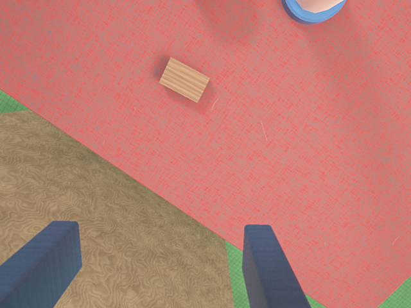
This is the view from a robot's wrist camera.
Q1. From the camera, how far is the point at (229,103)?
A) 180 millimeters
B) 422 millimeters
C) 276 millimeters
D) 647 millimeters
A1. B) 422 millimeters

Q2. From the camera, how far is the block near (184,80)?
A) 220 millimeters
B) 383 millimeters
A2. B) 383 millimeters

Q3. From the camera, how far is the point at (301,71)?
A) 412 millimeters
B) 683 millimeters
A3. A) 412 millimeters

